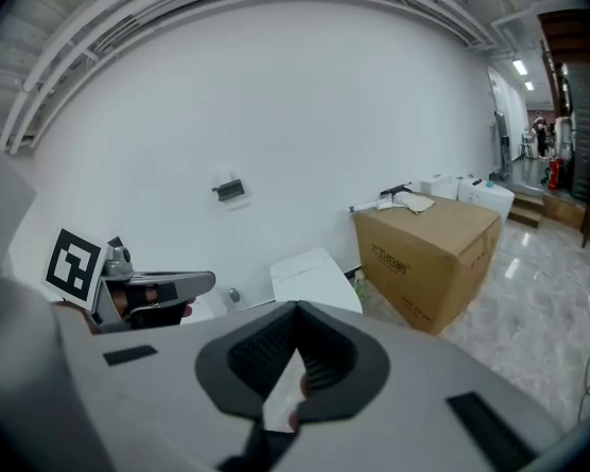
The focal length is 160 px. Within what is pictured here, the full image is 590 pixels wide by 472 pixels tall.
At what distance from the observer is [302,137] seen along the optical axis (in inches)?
37.30

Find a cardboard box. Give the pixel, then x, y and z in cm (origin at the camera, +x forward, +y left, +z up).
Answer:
(433, 252), at (57.0, -60.0, -8.3)

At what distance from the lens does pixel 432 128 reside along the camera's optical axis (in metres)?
1.080

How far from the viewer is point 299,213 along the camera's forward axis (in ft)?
3.711

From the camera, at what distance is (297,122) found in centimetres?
90.6

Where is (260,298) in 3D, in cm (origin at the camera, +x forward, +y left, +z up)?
(132.4, 29.4, -53.8)

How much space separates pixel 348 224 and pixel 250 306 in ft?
3.543

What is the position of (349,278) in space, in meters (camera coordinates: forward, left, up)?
(1.441, -0.508, -0.401)

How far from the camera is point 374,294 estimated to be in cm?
120.2

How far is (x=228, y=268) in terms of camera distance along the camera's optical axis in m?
1.171

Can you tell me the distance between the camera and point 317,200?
3.685 feet

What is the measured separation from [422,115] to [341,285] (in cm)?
169.3

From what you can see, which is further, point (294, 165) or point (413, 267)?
point (294, 165)

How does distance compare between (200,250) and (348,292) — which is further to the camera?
(200,250)

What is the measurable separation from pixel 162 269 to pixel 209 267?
0.411 m

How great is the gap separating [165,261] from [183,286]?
50.25 inches

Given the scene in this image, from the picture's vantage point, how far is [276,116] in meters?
0.867

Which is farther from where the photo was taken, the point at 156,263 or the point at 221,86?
the point at 156,263
